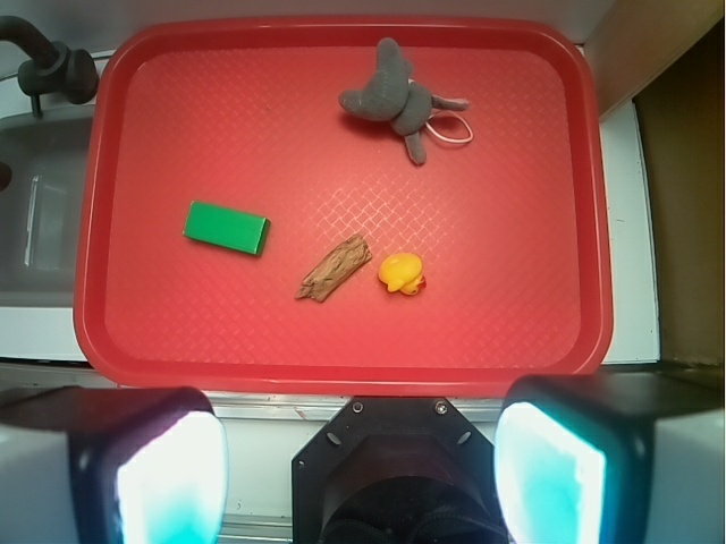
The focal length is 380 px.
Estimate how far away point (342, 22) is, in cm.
30.4
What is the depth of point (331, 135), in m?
0.31
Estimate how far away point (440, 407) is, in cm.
27.2
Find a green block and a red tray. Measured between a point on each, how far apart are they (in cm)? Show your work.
Green block: at (228, 228), depth ≈ 29.1 cm
Red tray: at (340, 368), depth ≈ 29.0 cm
Gap in the image plane ≈ 14.0 cm
Depth gap = 29.1 - 29.0 = 0.1 cm
Total distance = √(gap in the image plane² + depth gap²) = √(14.0² + 0.1²) = 14.0 cm
